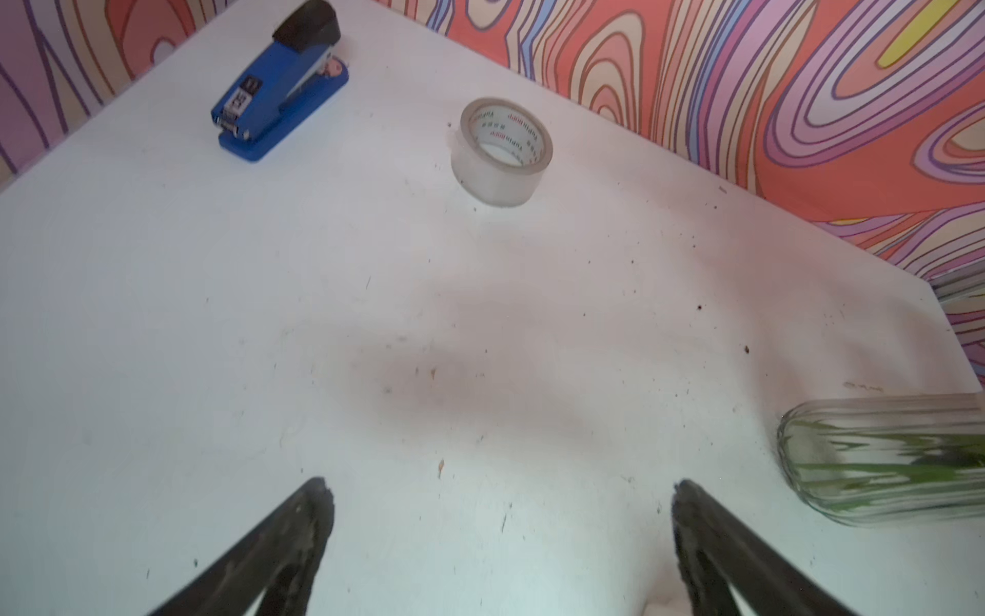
<question>What distance is the blue stapler from the camera at?
A. 7 centimetres
B. 29 centimetres
C. 60 centimetres
D. 14 centimetres</question>
<answer>B. 29 centimetres</answer>
<question>Give your best guess for how wide the tape roll is.
A. 15 centimetres
B. 5 centimetres
C. 27 centimetres
D. 9 centimetres</question>
<answer>D. 9 centimetres</answer>
<question>Give me the range from the camera to the tape roll.
A. 69 centimetres
B. 148 centimetres
C. 32 centimetres
D. 321 centimetres</question>
<answer>C. 32 centimetres</answer>
<question>Measure how far the blue stapler at (x=285, y=84) and the tape roll at (x=490, y=165) are from each other.
A. 18 centimetres
B. 10 centimetres
C. 68 centimetres
D. 35 centimetres</question>
<answer>A. 18 centimetres</answer>
